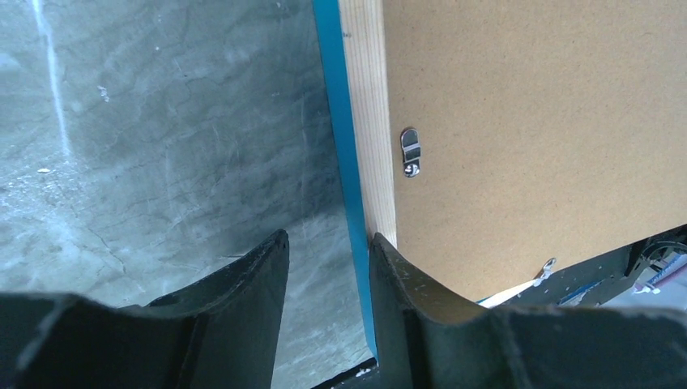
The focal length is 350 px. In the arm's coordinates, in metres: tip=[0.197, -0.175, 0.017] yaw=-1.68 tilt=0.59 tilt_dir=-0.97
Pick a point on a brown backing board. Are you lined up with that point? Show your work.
Brown backing board: pixel (537, 85)
Spot straight below the gripper: (316, 223)
Offset right in the image ≈ 0.106 m
Offset up in the image ≈ 0.055 m
Image right, in the arm's axes = (cos(yaw), sin(yaw)) = (cos(-1.68), sin(-1.68)) = (-0.109, -0.994)
Image up, in the arm's axes = (-sin(yaw), cos(yaw)) = (0.994, -0.109)
Move = offset right × image right + offset up × image up = 0.106 × (-0.109, -0.994) + 0.055 × (0.994, -0.109) = (0.043, -0.111) m
Goal = tip + move = (0.197, -0.175) + (0.043, -0.111) = (0.240, -0.286) m
Length of the move = √(0.043² + (-0.111)²) = 0.119 m
Lined up (within 0.02 m)? 0.119 ≥ 0.02, so no
